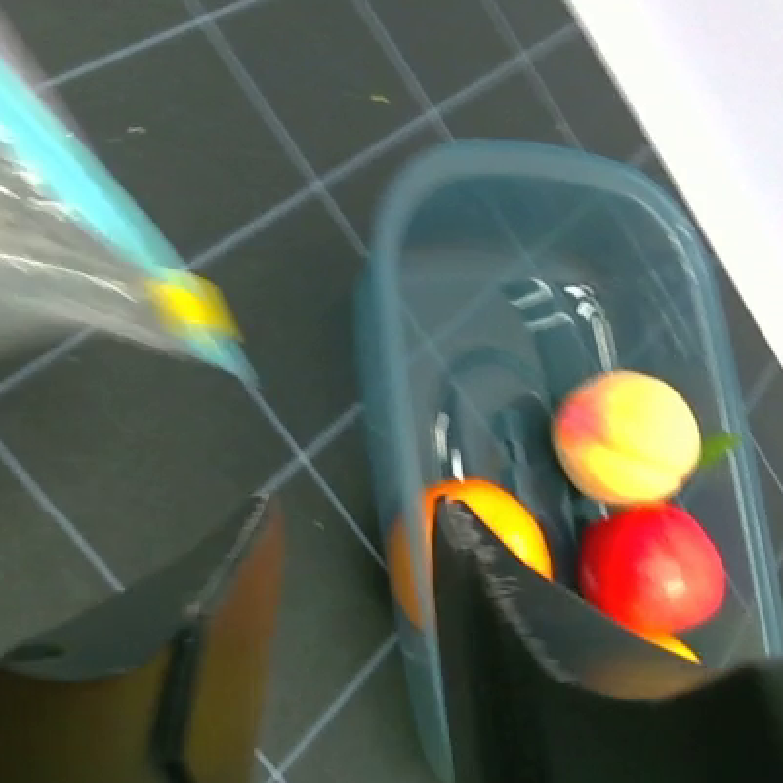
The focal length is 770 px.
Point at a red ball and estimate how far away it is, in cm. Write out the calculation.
Position in the image: (651, 565)
Edges: (580, 568), (723, 568)
Size in the image = 723 - 580 = 143 px
Actual size ≈ 7.9 cm
Depth = focal length * actual size / size in the image = 770 * 7.9 / 143 = 42.5 cm
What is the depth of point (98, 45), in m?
0.37
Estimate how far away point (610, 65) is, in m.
0.58
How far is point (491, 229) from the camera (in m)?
0.45
